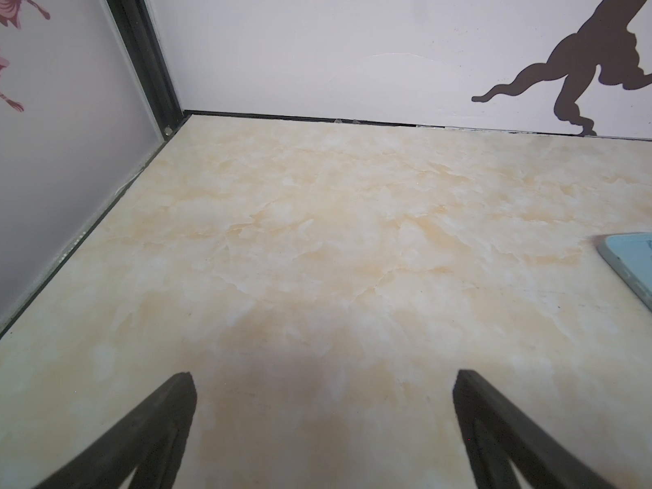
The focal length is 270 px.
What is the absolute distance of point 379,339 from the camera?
193 millimetres

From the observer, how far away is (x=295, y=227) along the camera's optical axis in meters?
0.26

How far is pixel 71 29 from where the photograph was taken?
277 millimetres

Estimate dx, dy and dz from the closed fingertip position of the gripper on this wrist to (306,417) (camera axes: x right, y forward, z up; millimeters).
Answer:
(-9, 66, -46)

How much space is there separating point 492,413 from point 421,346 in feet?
0.38

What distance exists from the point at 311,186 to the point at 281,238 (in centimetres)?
7.7

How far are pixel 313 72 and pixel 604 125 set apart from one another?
441 millimetres

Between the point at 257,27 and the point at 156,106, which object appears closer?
the point at 257,27

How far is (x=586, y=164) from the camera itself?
33.6 centimetres

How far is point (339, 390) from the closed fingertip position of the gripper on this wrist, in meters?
0.09

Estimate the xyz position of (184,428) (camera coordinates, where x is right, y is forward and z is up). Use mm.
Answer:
(-46, 91, -56)

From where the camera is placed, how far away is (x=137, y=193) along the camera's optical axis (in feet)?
0.92

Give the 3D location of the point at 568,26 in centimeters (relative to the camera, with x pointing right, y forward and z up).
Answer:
(30.4, 33.7, 25.7)

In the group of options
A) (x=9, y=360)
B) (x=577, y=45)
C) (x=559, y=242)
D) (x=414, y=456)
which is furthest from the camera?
(x=577, y=45)

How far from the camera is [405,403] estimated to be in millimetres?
169

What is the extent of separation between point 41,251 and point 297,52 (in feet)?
1.21

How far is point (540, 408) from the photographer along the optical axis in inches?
6.68

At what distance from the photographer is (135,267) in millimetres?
223

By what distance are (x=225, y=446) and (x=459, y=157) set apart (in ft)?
1.15

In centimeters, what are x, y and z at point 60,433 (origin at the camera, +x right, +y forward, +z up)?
(-14.7, 15.4, -9.8)

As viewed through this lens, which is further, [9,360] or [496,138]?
[496,138]

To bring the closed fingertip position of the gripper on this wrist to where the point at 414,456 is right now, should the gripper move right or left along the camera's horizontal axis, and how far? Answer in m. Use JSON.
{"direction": "right", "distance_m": 0.050}

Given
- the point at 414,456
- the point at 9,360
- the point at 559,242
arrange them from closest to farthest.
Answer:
the point at 414,456, the point at 9,360, the point at 559,242

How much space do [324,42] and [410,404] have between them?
0.40m

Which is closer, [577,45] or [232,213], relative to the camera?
[232,213]

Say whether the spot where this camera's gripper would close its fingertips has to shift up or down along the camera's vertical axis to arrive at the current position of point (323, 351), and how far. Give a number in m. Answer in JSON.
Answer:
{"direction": "down", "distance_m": 0.020}

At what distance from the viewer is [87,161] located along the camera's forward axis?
311mm
